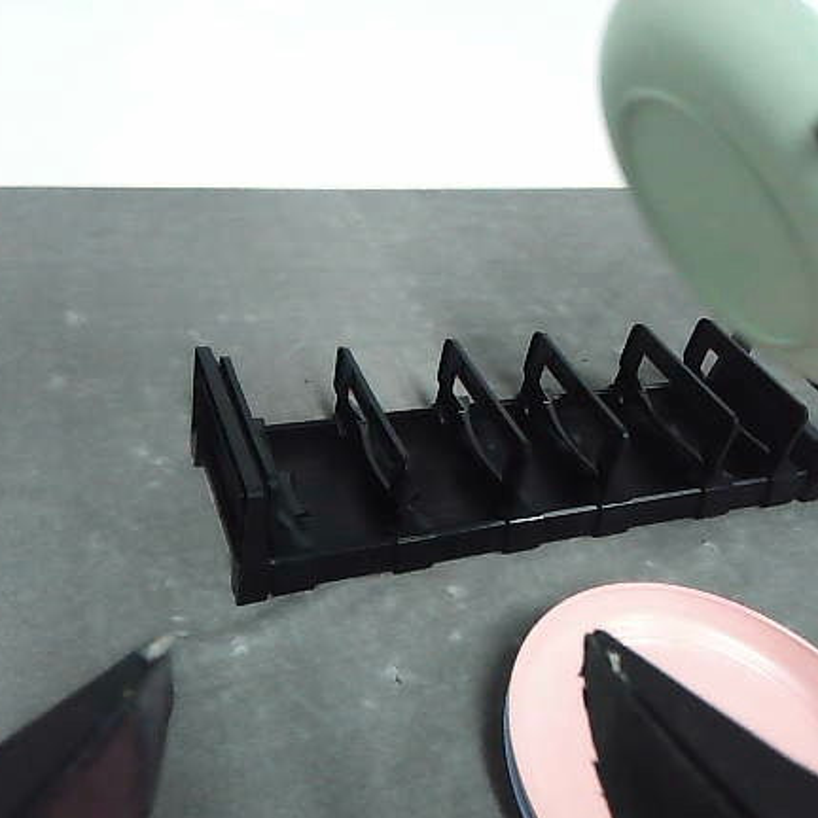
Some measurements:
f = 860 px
Question: If one arm comes in from the left edge of the photo and another from the right, which arm is nearer to the green plate near (x=773, y=228), right or left?
Answer: right

Question: Would the test x < width / 2 evaluate to true for the pink plate near (x=769, y=692)?
Answer: no

Question: Is it false that the pink plate near (x=769, y=692) sits right of the photo's centre?
Answer: no

